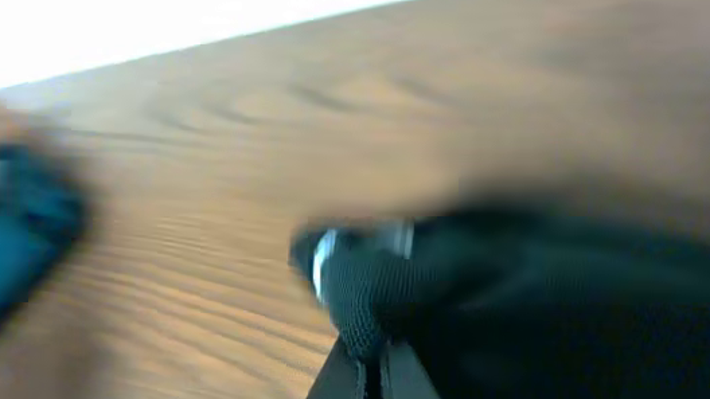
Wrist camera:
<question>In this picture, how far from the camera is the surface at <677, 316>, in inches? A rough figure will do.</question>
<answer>Roughly 8 in from the viewpoint.</answer>
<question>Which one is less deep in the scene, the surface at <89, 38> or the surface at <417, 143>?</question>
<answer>The closer one is the surface at <417, 143>.</answer>
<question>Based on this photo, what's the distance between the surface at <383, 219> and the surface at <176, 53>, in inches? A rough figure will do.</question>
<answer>Looks like 14 in.</answer>
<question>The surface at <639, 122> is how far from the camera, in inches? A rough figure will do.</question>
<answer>10 in.</answer>
